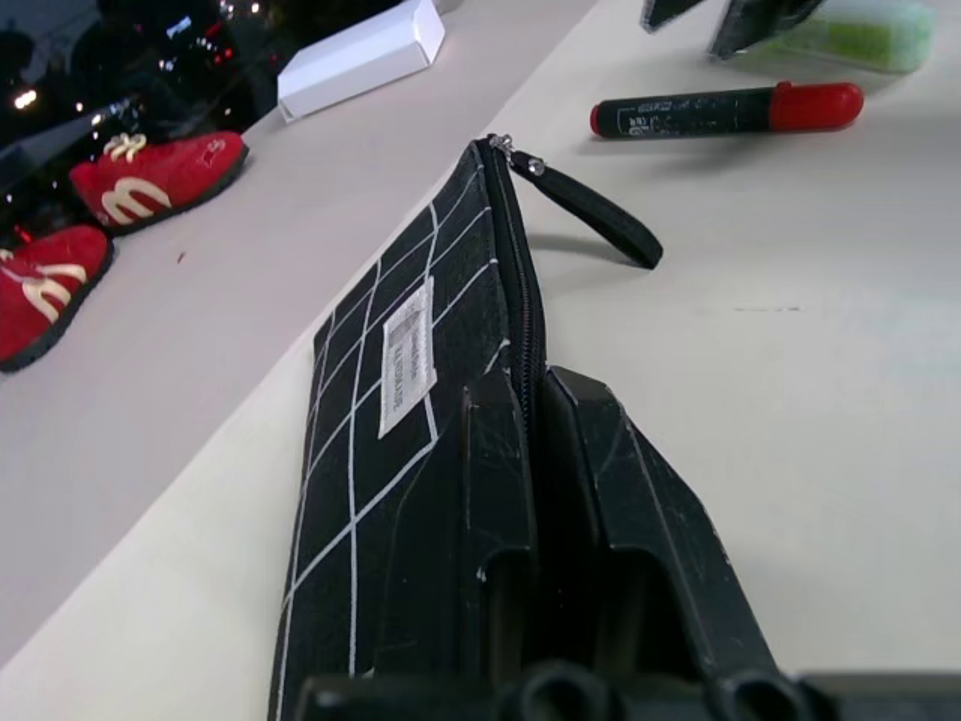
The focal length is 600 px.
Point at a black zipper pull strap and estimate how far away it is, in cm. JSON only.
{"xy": [608, 218], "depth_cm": 22.0}
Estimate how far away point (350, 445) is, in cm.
17.3
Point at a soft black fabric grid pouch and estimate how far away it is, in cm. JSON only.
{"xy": [461, 256], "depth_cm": 17.7}
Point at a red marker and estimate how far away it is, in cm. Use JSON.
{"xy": [786, 108], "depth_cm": 24.3}
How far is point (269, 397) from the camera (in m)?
0.285
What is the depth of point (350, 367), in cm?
20.5
